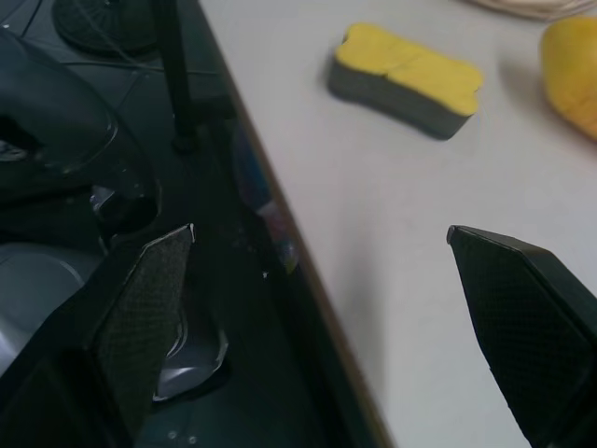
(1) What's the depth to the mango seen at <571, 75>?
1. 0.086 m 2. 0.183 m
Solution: 2
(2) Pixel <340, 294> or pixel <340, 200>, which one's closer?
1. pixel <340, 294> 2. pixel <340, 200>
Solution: 1
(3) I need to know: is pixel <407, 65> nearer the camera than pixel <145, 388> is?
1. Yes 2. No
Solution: 2
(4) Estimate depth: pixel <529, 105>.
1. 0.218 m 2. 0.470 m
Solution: 1
